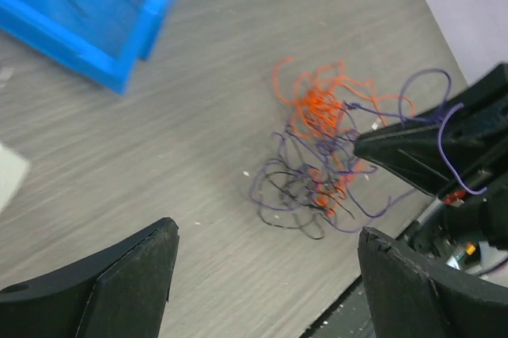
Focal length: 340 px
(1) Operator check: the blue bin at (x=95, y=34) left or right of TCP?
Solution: Left
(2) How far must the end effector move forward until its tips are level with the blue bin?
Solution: ~250 millimeters
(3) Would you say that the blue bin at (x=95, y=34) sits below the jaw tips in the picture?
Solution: No
